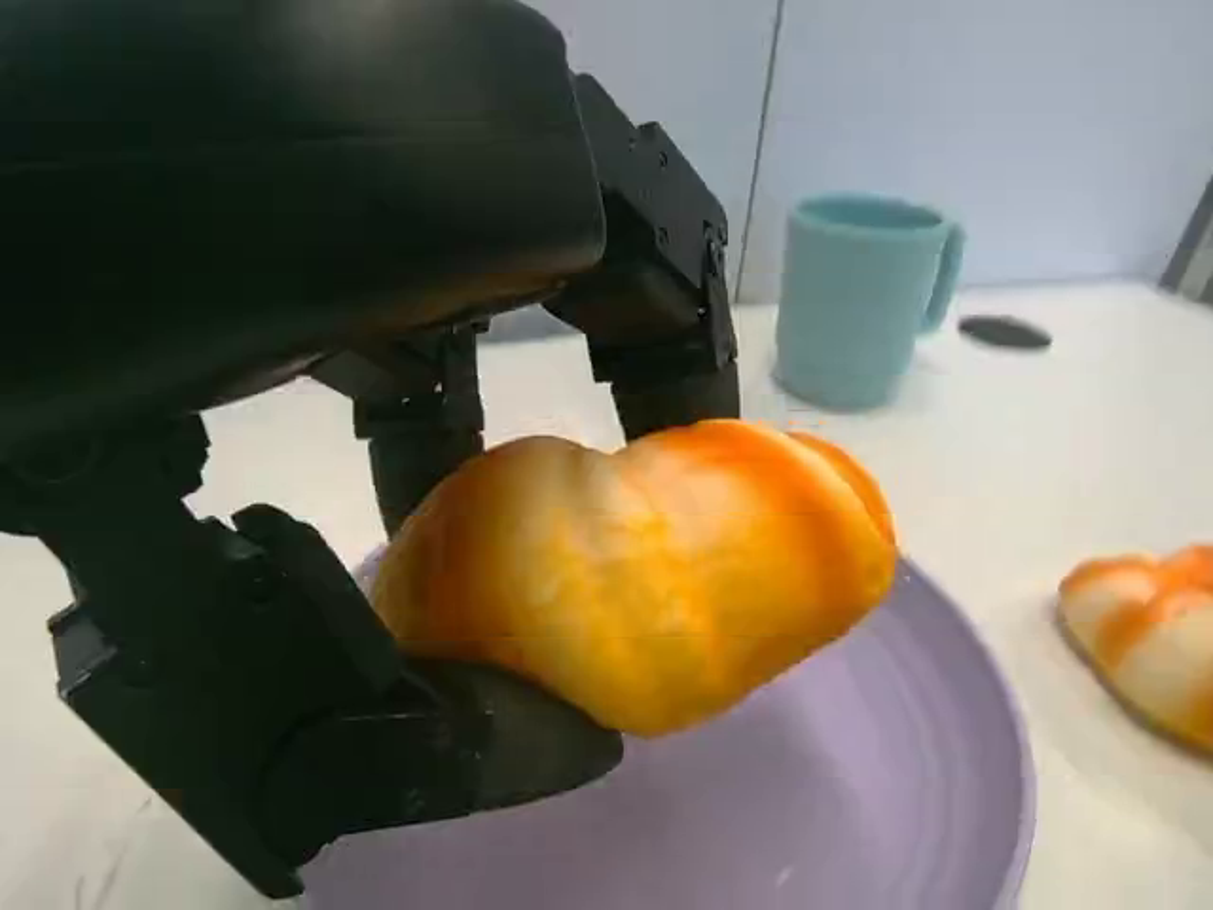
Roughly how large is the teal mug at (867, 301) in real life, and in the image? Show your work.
True size ≈ 10.3 cm
Opposite edges: (857, 410), (878, 197)
Apparent size = sqrt((878 - 857)^2 + (410 - 197)^2) = 214 px
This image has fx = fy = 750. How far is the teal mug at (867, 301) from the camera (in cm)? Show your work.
Distance = focal length * true size / apparent size = 750 * 10.3 / 214 = 36.1 cm
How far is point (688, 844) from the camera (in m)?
0.187
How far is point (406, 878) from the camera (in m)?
0.173
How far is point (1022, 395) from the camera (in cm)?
39.6
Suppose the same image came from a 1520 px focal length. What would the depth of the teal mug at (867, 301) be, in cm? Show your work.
Distance = focal length * true size / apparent size = 1520 * 10.3 / 214 = 73.2 cm
